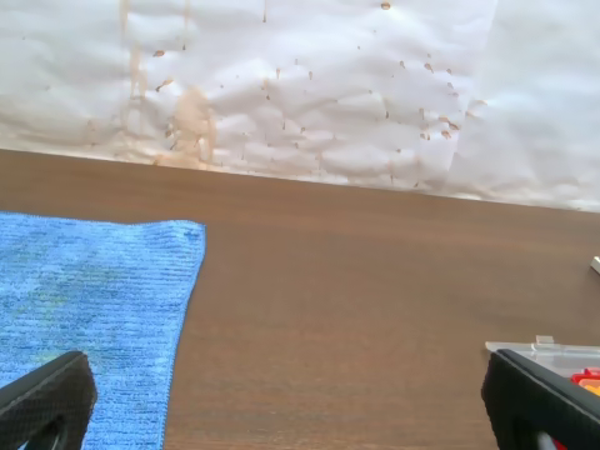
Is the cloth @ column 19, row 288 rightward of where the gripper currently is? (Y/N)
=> N.
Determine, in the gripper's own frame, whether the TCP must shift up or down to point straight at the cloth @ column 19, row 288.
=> Down.
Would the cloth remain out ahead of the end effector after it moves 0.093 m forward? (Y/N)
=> Y.
